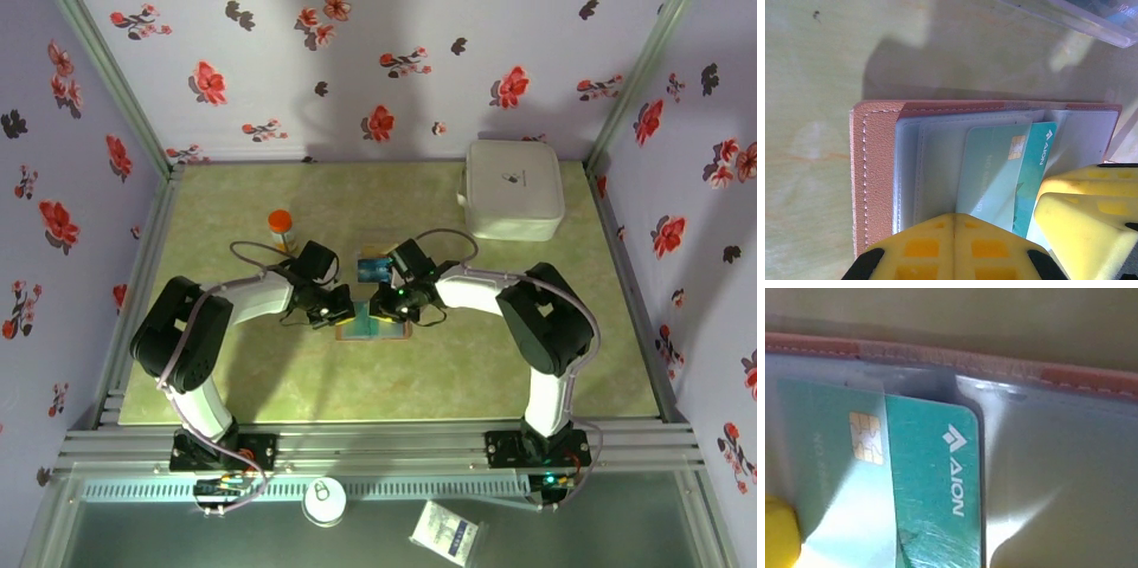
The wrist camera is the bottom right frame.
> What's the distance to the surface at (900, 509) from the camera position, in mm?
About 100 mm.
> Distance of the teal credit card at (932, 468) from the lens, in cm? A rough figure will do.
The camera is 9 cm from the teal credit card at (932, 468).
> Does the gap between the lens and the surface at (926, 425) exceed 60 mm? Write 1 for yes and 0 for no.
1
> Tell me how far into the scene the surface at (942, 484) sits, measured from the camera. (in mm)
I'd estimate 92 mm.
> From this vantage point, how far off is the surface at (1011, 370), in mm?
Looks like 84 mm.
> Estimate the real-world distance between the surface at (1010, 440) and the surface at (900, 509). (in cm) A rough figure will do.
I get 3 cm.
